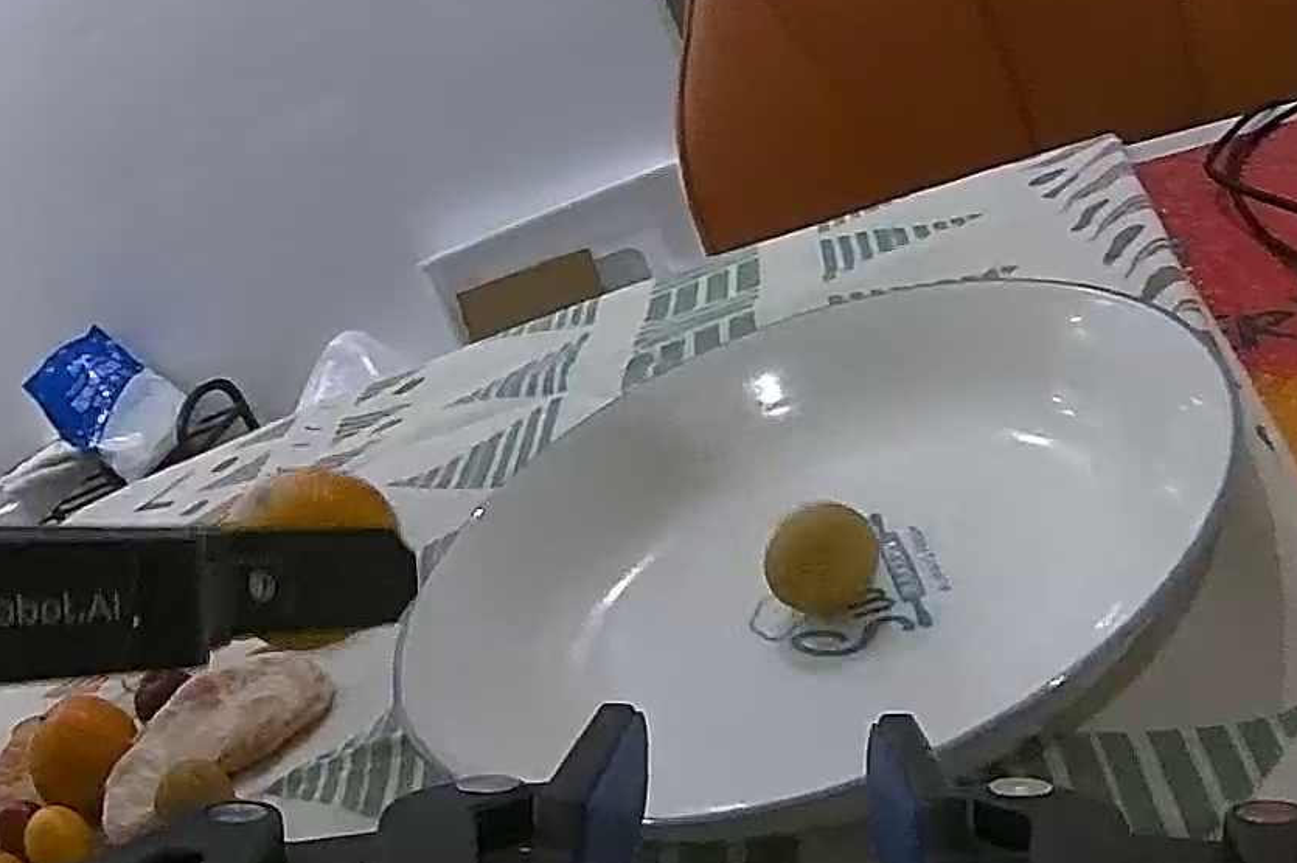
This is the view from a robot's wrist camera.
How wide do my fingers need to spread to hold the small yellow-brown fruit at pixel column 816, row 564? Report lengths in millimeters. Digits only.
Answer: 26
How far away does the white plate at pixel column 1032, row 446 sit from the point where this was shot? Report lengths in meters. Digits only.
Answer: 0.297
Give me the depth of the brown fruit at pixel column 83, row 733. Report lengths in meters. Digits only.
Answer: 0.324
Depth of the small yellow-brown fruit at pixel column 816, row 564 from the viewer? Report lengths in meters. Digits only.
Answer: 0.269
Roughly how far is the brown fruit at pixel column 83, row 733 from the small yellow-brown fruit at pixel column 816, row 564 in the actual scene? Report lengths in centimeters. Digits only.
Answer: 24.7
